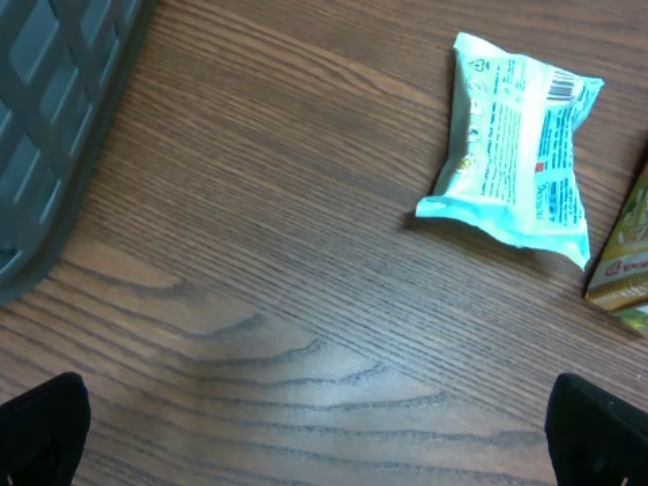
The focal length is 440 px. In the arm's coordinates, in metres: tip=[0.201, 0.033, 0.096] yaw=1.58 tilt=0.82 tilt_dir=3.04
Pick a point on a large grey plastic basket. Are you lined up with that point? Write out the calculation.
Large grey plastic basket: pixel (4, 69)
Going straight down, the gripper lands at: (281, 404)
Offset right in the image ≈ -0.086 m
Offset up in the image ≈ 0.087 m
Image right, in the arm's axes = (cos(yaw), sin(yaw)) = (cos(1.58), sin(1.58)) = (-0.009, 1.000)
Image up, in the arm's axes = (-sin(yaw), cos(yaw)) = (-1.000, -0.009)
Move = offset right * image right + offset up * image up = -0.086 * (-0.009, 1.000) + 0.087 * (-1.000, -0.009) = (-0.086, -0.087) m
Goal = tip + move = (0.201, 0.033) + (-0.086, -0.087) = (0.115, -0.054) m
Length of the move = sqrt((-0.086)^2 + (-0.087)^2) = 0.122 m
Lined up (within 0.02 m)? 0.122 >= 0.02, so no
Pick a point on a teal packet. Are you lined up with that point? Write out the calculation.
Teal packet: pixel (505, 189)
Going straight down, the gripper lands at: (281, 404)
Offset right in the image ≈ 0.104 m
Offset up in the image ≈ 0.098 m
Image right, in the arm's axes = (cos(yaw), sin(yaw)) = (cos(1.58), sin(1.58)) = (-0.009, 1.000)
Image up, in the arm's axes = (-sin(yaw), cos(yaw)) = (-1.000, -0.009)
Move = offset right * image right + offset up * image up = 0.104 * (-0.009, 1.000) + 0.098 * (-1.000, -0.009) = (-0.099, 0.103) m
Goal = tip + move = (0.201, 0.033) + (-0.099, 0.103) = (0.102, 0.136) m
Length of the move = sqrt((-0.099)^2 + 0.103^2) = 0.143 m
Lined up (within 0.02 m)? 0.143 >= 0.02, so no
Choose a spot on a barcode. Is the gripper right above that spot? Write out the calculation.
Barcode: pixel (562, 85)
Going straight down, the gripper lands at: (281, 404)
Offset right in the image ≈ 0.149 m
Offset up in the image ≈ 0.166 m
Image right, in the arm's axes = (cos(yaw), sin(yaw)) = (cos(1.58), sin(1.58)) = (-0.009, 1.000)
Image up, in the arm's axes = (-sin(yaw), cos(yaw)) = (-1.000, -0.009)
Move = offset right * image right + offset up * image up = 0.149 * (-0.009, 1.000) + 0.166 * (-1.000, -0.009) = (-0.167, 0.148) m
Goal = tip + move = (0.201, 0.033) + (-0.167, 0.148) = (0.034, 0.181) m
Length of the move = sqrt((-0.167)^2 + 0.148^2) = 0.223 m
Lined up (within 0.02 m)? 0.223 >= 0.02, so no
